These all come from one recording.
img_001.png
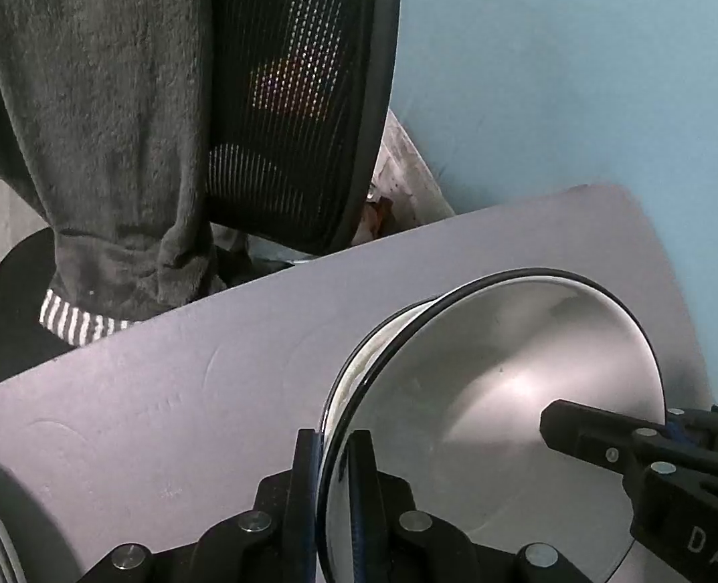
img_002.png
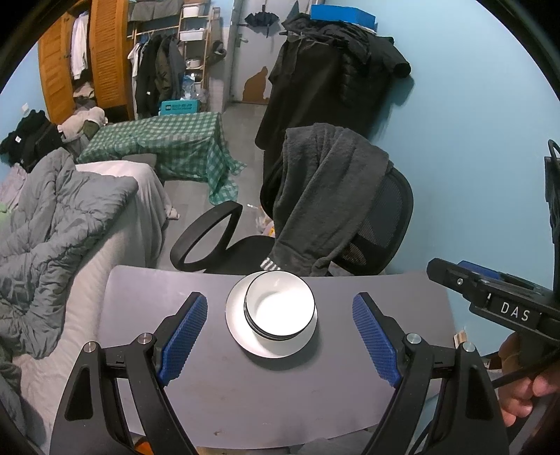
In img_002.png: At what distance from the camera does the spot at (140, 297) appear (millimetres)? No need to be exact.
374 millimeters
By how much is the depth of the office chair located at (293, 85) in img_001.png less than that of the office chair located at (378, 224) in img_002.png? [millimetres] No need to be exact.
329 millimeters
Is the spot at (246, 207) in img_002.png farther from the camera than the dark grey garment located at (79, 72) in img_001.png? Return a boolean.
true
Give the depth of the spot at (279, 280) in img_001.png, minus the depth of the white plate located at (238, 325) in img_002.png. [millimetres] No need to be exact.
-140 millimeters
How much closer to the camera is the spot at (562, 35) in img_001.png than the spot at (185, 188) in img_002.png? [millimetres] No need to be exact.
1138 millimeters
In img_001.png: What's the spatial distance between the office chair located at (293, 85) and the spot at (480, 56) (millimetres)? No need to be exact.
294 millimeters
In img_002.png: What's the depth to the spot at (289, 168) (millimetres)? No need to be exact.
552 millimeters
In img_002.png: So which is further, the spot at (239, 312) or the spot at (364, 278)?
the spot at (364, 278)
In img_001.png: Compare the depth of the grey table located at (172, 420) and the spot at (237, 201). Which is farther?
the spot at (237, 201)
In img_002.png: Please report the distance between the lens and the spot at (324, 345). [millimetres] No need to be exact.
396 millimeters
